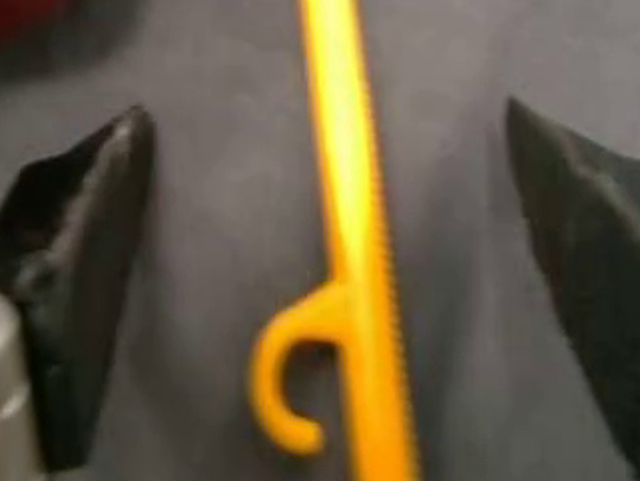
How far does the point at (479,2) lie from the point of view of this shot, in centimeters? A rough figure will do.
16cm
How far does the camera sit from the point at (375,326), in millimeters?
139mm
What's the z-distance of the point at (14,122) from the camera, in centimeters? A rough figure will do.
13cm
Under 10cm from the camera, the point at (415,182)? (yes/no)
no
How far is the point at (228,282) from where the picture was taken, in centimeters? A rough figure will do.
14cm
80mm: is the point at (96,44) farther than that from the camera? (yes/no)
yes
